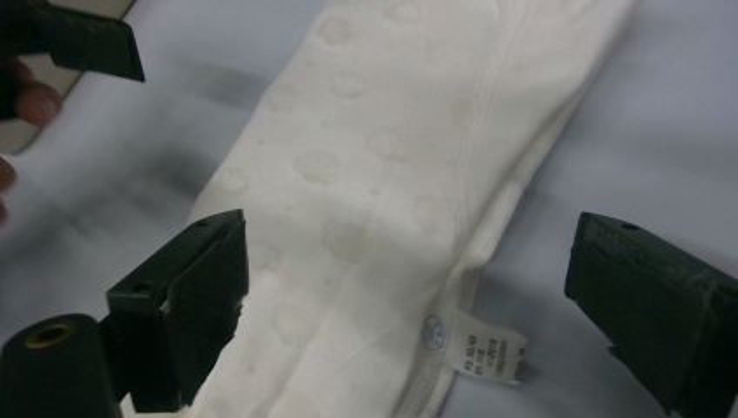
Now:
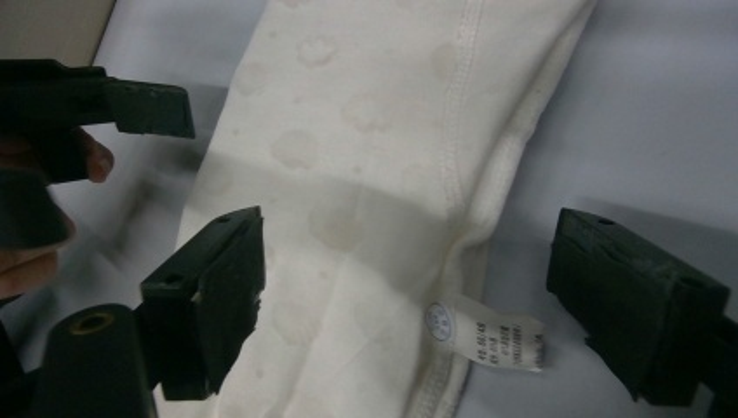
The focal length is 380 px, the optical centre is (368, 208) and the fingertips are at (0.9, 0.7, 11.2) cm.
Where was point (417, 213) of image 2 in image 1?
[425, 236]
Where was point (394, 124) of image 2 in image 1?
[413, 158]
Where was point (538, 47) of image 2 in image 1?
[541, 116]
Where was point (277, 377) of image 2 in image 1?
[269, 373]
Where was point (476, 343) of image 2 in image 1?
[464, 354]
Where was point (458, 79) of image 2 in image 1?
[473, 130]
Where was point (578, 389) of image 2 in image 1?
[548, 402]
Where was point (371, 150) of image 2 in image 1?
[389, 177]
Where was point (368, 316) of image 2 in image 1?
[367, 322]
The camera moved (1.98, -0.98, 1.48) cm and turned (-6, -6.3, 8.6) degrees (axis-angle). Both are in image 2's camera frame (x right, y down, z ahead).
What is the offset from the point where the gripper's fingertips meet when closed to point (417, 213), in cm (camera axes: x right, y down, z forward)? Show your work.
In image 1: (425, 236)
Lens distortion: small
Corrected for the turn = (425, 236) rotated by (6, 6.3, -8.6) degrees = (469, 184)
Parallax in x = 469 - 417 = 52 px
Pixels from centre = 469 - 368 = 101 px
Depth = (focal length * move right - pixels from centre * move ahead) / parallax = (380 * 1.98 - 101 * 1.48) / 52 = (752.4 - 149.48) / 52 = 602.92 / 52 = 11.6 cm
Right of the camera = (x - centre x) * depth / focal length = (417 - 368) * 11.6 / 380 = 1.5 cm
Down from the camera = (y - centre y) * depth / focal length = (213 - 208) * 11.6 / 380 = 0.2 cm
Offset = (right, down, depth) - fingertips = (1.5, 0.2, 11.6) - (0.9, 0.7, 11.2) = (0.6, -0.5, 0.4) cm
Is that point where the fingertips would close? yes
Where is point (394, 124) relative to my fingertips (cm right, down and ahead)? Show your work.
In image 1: (413, 158)
Lens distortion: small
Corrected for the turn = (413, 158) rotated by (6, 6.3, -8.6) degrees = (446, 106)
Parallax in x = 446 - 394 = 52 px
Pixels from centre = 446 - 368 = 78 px
Depth = (focal length * move right - pixels from centre * move ahead) / parallax = (380 * 1.98 - 78 * 1.48) / 52 = (752.4 - 115.44) / 52 = 636.96 / 52 = 12.2 cm
Right of the camera = (x - centre x) * depth / focal length = (394 - 368) * 12.2 / 380 = 0.8 cm
Down from the camera = (y - centre y) * depth / focal length = (124 - 208) * 12.2 / 380 = -2.7 cm
Offset = (right, down, depth) - fingertips = (0.8, -2.7, 12.2) - (0.9, 0.7, 11.2) = (-0.1, -3.4, 1.0) cm
Is that point where the fingertips would close? no
